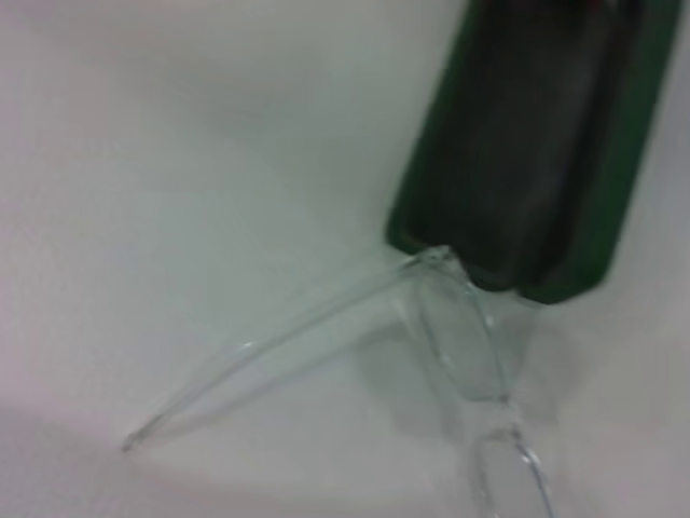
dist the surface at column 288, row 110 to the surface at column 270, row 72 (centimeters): 1.7
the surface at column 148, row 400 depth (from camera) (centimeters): 25.0
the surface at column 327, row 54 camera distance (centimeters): 28.2
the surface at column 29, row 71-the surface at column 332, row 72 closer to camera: surface at column 29, row 71
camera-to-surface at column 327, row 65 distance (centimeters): 28.1
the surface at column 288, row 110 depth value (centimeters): 27.4
